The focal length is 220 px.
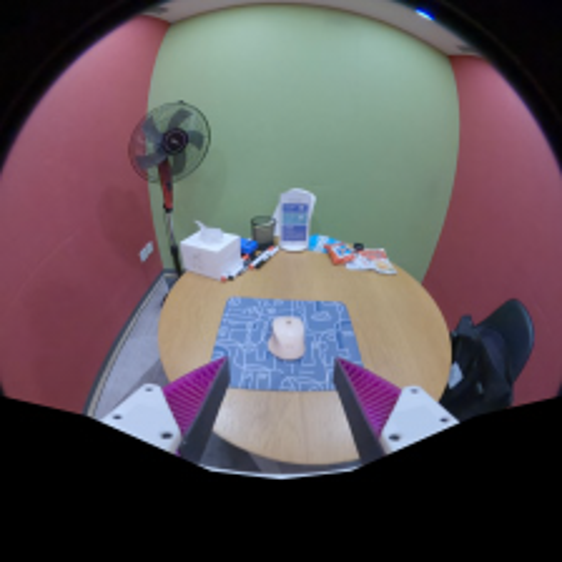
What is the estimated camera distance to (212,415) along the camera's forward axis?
100mm

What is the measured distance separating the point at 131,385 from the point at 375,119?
224.3 centimetres

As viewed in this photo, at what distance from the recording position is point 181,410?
84 mm

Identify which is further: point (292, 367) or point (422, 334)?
point (422, 334)

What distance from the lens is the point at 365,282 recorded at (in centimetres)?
64.3

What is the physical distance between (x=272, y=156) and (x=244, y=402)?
1.373 m

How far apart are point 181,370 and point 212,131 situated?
4.621ft

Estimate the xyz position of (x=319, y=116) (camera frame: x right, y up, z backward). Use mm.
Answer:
(243, 1033, -1083)

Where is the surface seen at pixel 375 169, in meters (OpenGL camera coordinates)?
(0.642, 0.760, -1.268)

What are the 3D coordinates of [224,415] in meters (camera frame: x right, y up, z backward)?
(-0.093, -0.222, -0.303)

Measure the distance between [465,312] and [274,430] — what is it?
5.303ft

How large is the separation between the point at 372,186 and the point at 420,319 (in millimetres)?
1156

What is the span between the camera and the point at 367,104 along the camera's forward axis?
3.232 feet

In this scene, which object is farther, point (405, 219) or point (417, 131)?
point (405, 219)

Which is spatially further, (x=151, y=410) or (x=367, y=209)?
(x=367, y=209)

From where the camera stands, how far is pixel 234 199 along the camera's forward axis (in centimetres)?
143.3

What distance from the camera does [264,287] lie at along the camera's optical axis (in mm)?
597

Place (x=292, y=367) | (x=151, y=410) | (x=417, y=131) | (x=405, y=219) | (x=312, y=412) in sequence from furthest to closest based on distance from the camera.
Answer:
1. (x=405, y=219)
2. (x=417, y=131)
3. (x=292, y=367)
4. (x=312, y=412)
5. (x=151, y=410)

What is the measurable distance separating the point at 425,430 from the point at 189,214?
1.702m

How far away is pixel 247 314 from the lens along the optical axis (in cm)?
49.9

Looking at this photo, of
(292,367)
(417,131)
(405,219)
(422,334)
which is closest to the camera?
(292,367)

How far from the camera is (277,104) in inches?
40.92

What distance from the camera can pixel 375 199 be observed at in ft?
4.578
